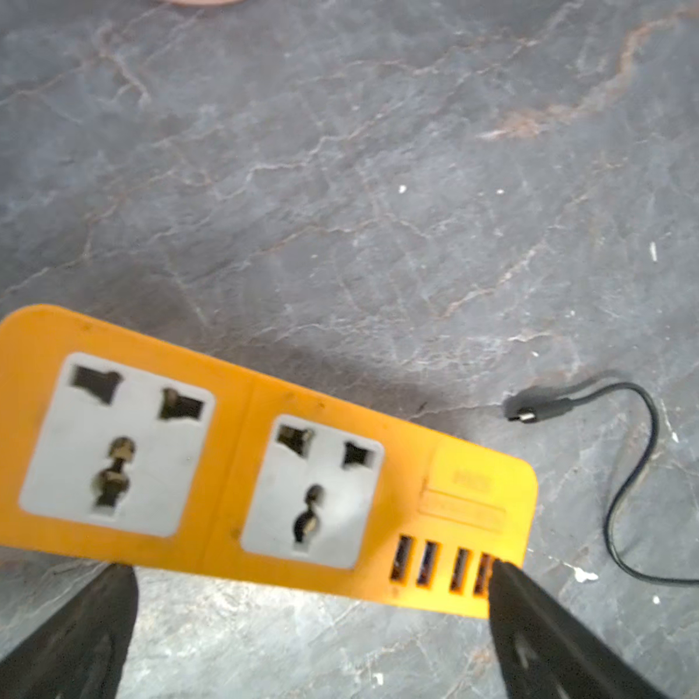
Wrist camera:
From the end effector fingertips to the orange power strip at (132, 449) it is 2.0 inches.
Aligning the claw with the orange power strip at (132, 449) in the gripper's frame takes 1.6 inches to the left and 1.2 inches up.
